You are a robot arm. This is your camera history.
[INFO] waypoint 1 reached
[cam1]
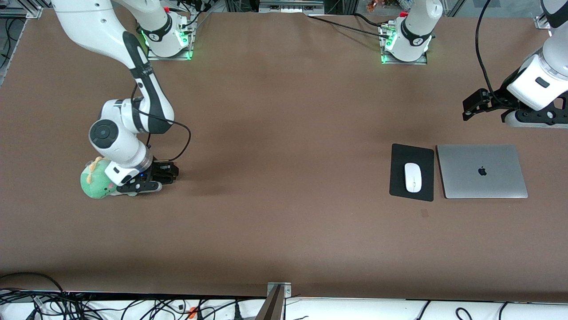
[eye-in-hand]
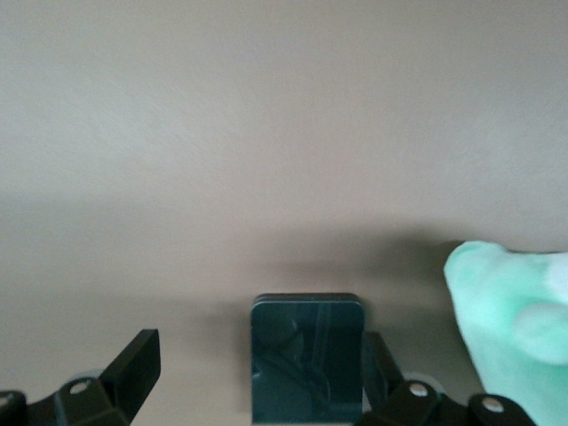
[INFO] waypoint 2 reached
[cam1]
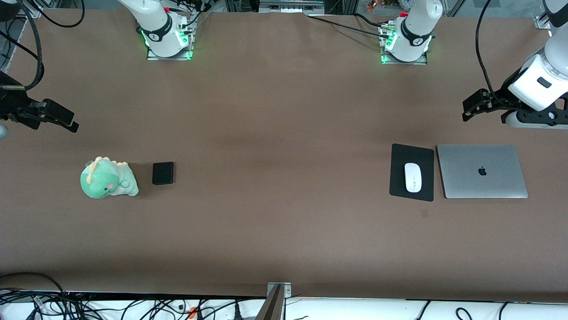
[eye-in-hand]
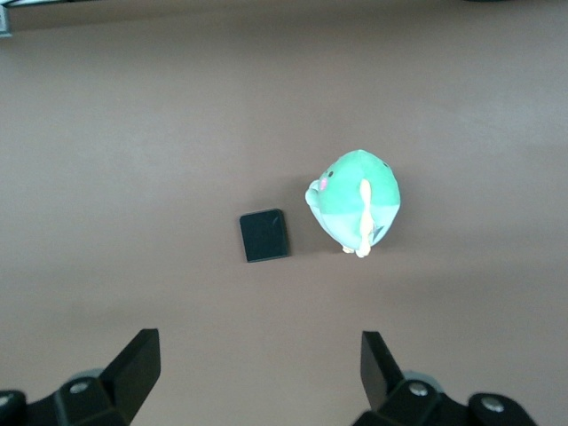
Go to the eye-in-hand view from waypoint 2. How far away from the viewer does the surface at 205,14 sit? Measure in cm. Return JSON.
{"estimate_cm": 57.1}
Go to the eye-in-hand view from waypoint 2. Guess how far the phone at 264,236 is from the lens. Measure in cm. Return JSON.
{"estimate_cm": 59.1}
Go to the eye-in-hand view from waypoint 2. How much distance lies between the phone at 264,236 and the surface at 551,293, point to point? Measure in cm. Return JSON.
{"estimate_cm": 50.0}
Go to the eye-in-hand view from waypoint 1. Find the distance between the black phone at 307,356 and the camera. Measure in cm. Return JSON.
{"estimate_cm": 21.7}
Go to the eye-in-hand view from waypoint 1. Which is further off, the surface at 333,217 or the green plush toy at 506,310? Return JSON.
{"estimate": "surface at 333,217"}
